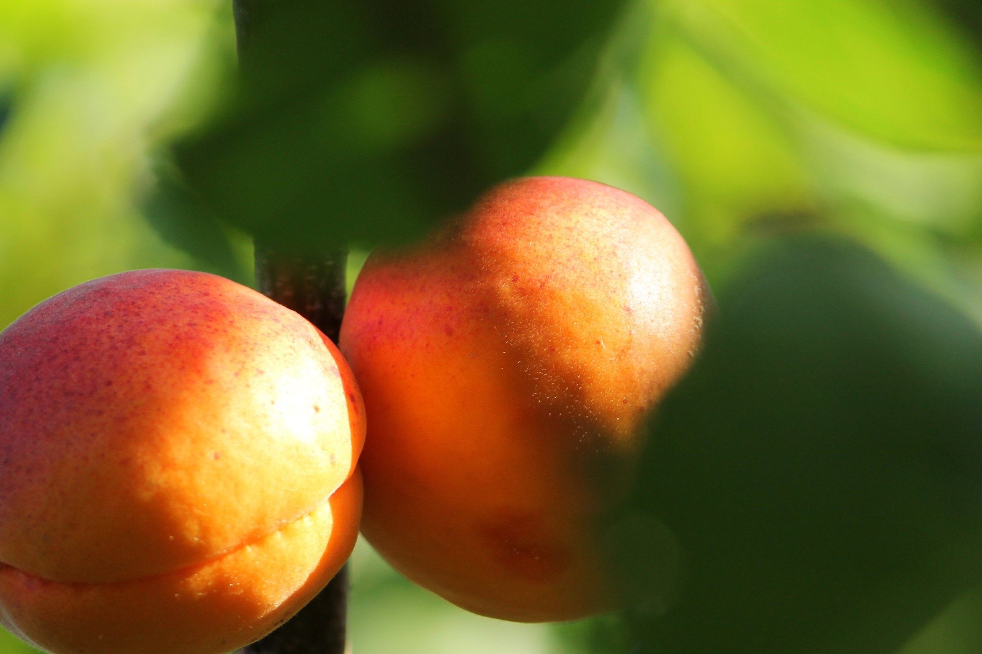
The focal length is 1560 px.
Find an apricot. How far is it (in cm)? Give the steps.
Position in the image: (518, 388)
Endpoints: (454, 602), (582, 181)
Size in pixels = √((582 - 454)² + (602 - 181)²) = 440 px
True size ≈ 4.6 cm
Depth = focal length × true size / size in pixels = 1560 × 4.6 / 440 = 16.3 cm
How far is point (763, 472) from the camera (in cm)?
8.9
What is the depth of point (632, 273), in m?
0.162
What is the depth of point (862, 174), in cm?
10.7
